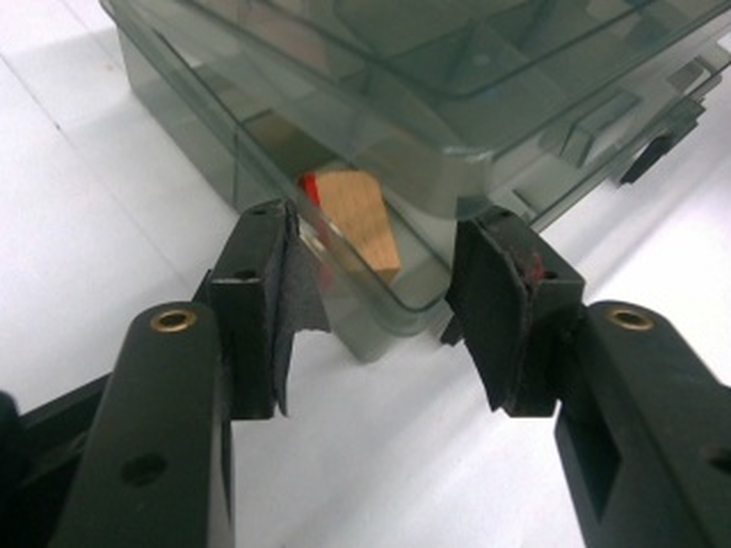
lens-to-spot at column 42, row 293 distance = 13.0 cm
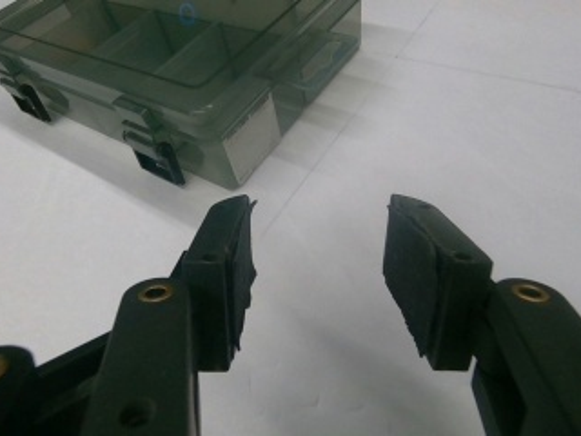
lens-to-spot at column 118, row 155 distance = 21.4 cm
